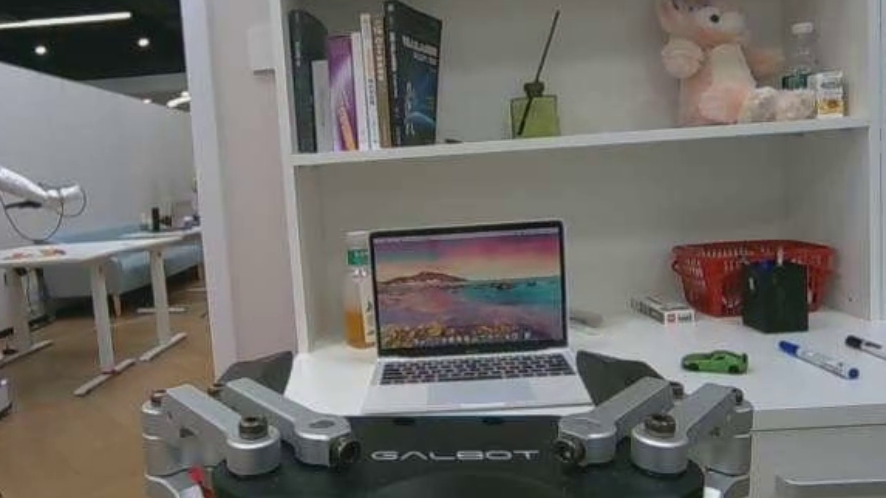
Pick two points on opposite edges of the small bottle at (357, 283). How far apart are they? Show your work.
True span ~ 19.6 cm
Opposite edges: (356, 232), (360, 346)
Span in pixels = sqrt((360 - 356)**2 + (346 - 232)**2) = 114 px
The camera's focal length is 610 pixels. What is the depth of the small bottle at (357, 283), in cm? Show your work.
Depth = focal length * true span / span in pixels = 610 * 19.6 / 114 = 104.9 cm
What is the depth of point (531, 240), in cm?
90.3
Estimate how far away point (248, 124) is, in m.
1.244
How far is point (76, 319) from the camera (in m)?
4.890
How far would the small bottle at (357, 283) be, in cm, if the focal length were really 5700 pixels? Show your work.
Depth = focal length * true span / span in pixels = 5700 * 19.6 / 114 = 980.0 cm
